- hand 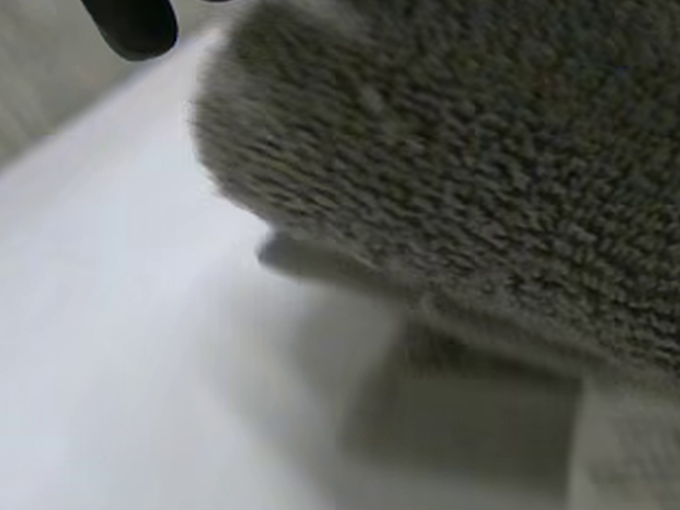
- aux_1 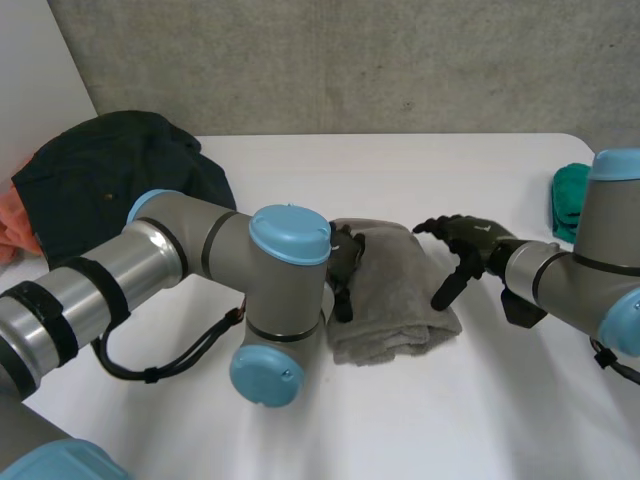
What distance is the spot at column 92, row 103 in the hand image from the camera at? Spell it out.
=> Six hundred twenty millimetres.
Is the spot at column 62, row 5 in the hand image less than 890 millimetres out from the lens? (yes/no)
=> Yes.
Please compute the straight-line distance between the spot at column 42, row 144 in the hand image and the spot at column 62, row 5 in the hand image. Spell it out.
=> Ninety-four millimetres.
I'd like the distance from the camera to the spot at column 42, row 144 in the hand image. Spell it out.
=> Five hundred ninety-seven millimetres.
